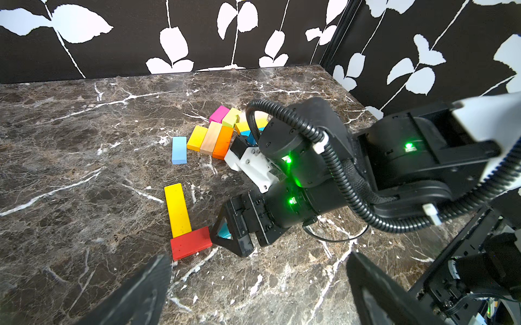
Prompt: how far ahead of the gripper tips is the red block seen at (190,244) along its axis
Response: 13.8 cm

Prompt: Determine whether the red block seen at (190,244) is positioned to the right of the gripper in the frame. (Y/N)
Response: N

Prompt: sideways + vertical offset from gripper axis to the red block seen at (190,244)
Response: left 10.3 cm / down 15.8 cm

